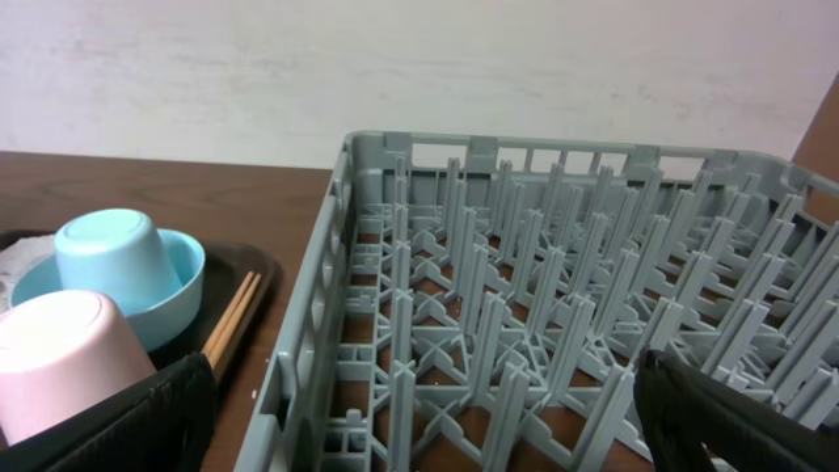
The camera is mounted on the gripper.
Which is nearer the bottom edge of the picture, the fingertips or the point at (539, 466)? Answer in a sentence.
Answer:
The point at (539, 466) is nearer the bottom of the picture than the fingertips.
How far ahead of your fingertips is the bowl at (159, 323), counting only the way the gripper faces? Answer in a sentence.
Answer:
To be level with the bowl at (159, 323), the gripper must still advance 161mm.
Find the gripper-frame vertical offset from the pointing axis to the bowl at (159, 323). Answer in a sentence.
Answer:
The up/down offset of the bowl at (159, 323) from the tool axis, in gripper coordinates, is 102mm down.
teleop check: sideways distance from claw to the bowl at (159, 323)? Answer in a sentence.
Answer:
I need to move sideways to line up with the bowl at (159, 323), and the move is 174mm to the left.
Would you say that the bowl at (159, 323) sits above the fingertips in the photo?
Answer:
Yes.
